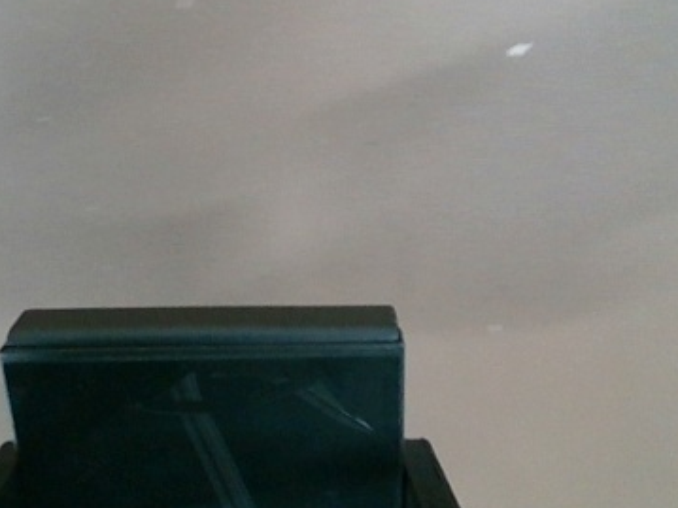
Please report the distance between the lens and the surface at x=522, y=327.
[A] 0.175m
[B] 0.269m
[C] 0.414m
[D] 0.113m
B
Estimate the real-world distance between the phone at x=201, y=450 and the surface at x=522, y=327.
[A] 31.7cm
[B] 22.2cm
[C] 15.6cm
C
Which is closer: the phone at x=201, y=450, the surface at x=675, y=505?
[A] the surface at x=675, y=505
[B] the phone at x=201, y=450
B
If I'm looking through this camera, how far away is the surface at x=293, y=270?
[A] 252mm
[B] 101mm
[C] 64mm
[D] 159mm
A
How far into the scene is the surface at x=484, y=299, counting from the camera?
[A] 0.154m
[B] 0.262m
B
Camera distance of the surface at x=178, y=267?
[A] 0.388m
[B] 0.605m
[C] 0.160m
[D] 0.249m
D
